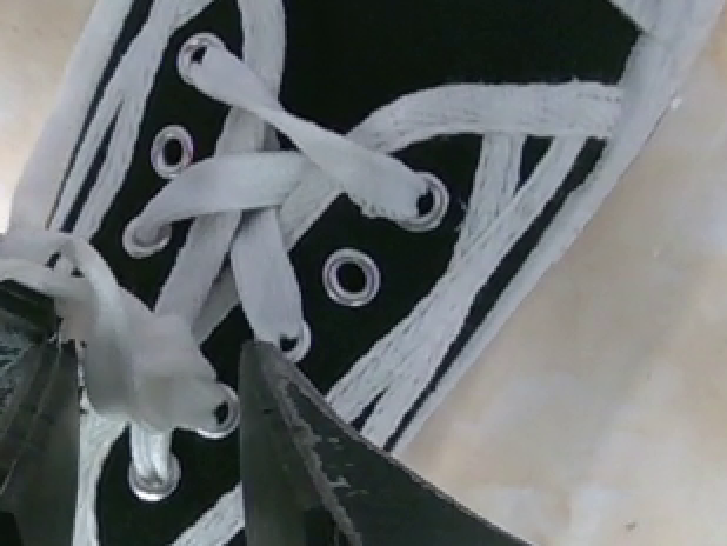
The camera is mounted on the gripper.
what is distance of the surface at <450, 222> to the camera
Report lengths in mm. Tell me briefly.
Estimated at 151 millimetres.
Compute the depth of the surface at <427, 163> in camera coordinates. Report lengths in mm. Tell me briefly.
Somewhere near 150 millimetres.
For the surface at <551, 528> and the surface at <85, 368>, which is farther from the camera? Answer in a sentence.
That's the surface at <551, 528>.
